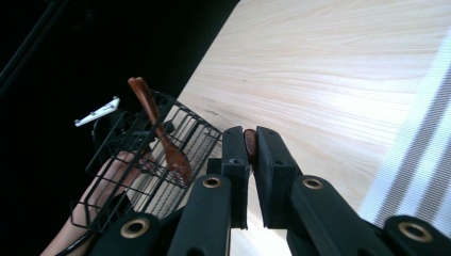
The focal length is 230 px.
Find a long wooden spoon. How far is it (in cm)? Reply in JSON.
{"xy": [179, 166], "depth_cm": 35.3}
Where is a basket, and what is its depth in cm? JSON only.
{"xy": [130, 143], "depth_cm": 44.7}
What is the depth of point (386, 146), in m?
0.23
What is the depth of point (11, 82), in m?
0.86
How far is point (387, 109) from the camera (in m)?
0.24
